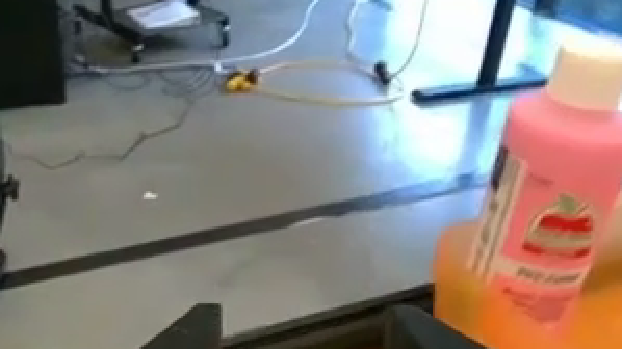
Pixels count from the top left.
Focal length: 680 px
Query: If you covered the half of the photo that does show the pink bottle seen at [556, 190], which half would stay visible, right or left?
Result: left
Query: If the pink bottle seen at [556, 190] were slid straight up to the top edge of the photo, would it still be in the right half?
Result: yes
